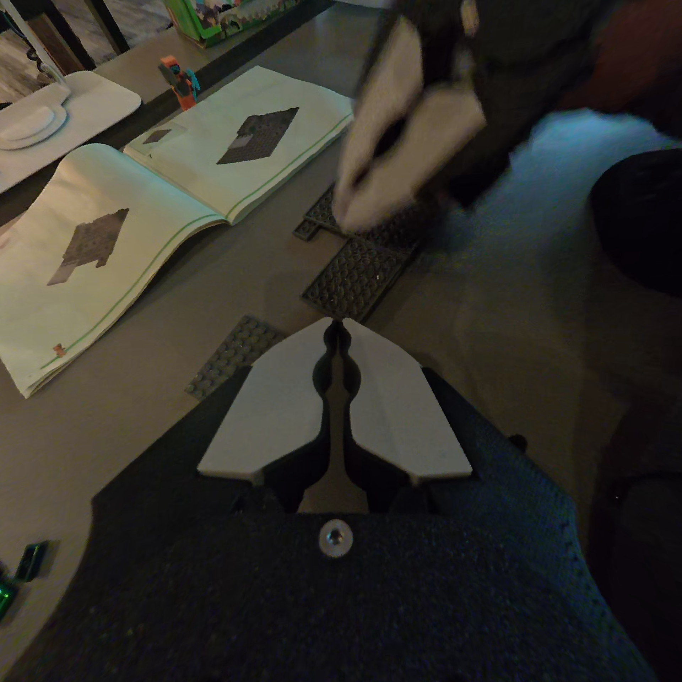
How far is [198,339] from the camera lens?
205mm

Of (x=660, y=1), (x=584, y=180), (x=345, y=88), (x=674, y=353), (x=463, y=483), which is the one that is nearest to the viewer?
(x=463, y=483)

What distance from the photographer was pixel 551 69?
0.338 ft

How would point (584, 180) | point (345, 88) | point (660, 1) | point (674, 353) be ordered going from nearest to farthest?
point (660, 1) < point (674, 353) < point (584, 180) < point (345, 88)

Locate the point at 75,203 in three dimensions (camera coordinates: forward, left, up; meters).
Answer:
(0.254, 0.236, 0.122)

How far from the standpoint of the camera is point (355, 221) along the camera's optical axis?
0.175 meters

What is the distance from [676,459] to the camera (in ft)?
0.428

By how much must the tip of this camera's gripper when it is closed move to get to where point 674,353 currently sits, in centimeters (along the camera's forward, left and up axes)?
(2.6, -20.0, -1.6)

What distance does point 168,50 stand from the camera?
0.399 m

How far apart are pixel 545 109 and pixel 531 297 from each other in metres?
0.115

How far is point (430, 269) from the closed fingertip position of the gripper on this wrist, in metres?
0.104

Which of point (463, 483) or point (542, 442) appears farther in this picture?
point (542, 442)

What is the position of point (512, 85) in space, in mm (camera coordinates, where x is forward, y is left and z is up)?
(110, -66, 98)

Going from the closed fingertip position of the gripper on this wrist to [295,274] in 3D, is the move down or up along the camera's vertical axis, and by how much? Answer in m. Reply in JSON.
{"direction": "up", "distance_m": 0.042}

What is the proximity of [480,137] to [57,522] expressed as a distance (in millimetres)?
293

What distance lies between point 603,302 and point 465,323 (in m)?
0.090

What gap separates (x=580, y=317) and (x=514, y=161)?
156 mm

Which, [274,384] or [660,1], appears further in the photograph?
[660,1]

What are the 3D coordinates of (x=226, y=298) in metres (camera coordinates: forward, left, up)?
(0.217, 0.087, 0.032)

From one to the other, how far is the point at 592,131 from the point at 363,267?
25.4 cm

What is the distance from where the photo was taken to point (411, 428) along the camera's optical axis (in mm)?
74

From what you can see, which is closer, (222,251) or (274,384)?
(274,384)

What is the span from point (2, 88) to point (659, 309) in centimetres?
350.0

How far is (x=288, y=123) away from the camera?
0.974ft

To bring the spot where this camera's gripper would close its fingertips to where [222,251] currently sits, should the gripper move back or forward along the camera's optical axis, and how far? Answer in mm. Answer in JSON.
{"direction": "forward", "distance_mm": 93}

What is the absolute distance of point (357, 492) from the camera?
0.156m

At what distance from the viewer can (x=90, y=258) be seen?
236mm
